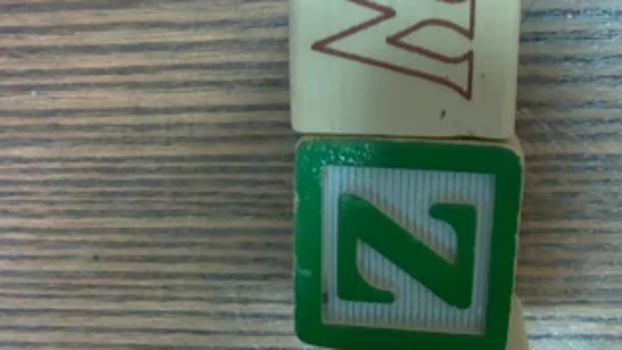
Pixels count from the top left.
the depth at the point at 260,329? Report lengths in mm.
=> 127 mm
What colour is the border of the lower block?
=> Green
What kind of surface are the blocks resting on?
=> A brown wood-grain surface
is the point at 478,125 nearer to camera compared to the point at 579,256
(Y/N)
=> Y
The tabletop at 26,139 — depth? Report lengths in mm.
=> 130 mm
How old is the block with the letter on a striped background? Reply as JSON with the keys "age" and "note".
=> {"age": null, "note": "The block's age can't be told from the photo."}
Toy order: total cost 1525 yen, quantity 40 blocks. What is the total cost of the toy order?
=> 1525 yen
